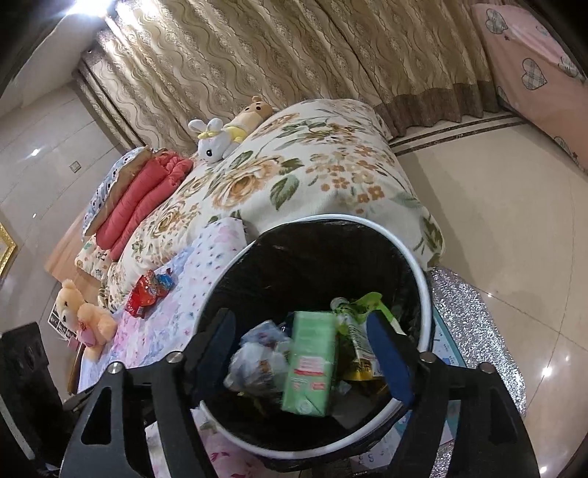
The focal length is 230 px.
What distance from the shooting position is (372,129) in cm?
62.5

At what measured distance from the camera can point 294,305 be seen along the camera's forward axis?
265mm

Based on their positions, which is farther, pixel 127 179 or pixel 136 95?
pixel 136 95

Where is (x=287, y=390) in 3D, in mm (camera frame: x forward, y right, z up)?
(145, -9, -102)

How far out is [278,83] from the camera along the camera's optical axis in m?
1.06

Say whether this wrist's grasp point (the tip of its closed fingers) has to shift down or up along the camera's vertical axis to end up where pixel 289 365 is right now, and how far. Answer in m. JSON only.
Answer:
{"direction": "down", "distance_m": 0.050}

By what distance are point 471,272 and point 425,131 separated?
3.457 ft

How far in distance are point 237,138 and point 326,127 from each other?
381 millimetres

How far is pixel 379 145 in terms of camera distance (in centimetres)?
48.3

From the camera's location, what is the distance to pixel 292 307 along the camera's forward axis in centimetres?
26.5

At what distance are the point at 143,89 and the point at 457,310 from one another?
203.9cm

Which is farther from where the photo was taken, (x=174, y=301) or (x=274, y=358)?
(x=174, y=301)

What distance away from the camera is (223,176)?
0.51m

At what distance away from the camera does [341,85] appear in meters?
1.06

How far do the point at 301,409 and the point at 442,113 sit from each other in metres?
1.66

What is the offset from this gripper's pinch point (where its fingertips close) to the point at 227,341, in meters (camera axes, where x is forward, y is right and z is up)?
(-0.030, -0.036, -0.006)

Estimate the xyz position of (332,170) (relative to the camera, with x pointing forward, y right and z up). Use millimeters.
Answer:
(363, 56, 139)

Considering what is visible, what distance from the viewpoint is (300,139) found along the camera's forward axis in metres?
0.46

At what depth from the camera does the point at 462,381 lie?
5.7cm

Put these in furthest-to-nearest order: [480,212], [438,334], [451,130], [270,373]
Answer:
[451,130], [480,212], [438,334], [270,373]

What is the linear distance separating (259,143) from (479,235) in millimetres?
746

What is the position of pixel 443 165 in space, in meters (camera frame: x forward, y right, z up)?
(0.874, 0.697, 0.419)

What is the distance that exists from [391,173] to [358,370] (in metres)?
0.36

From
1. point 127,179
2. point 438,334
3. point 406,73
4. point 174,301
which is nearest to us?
point 438,334

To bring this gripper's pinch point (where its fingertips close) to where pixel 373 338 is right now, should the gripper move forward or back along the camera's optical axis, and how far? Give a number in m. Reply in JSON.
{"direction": "back", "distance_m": 0.028}

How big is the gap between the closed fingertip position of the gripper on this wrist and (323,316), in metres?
0.05

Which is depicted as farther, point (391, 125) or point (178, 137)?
point (178, 137)
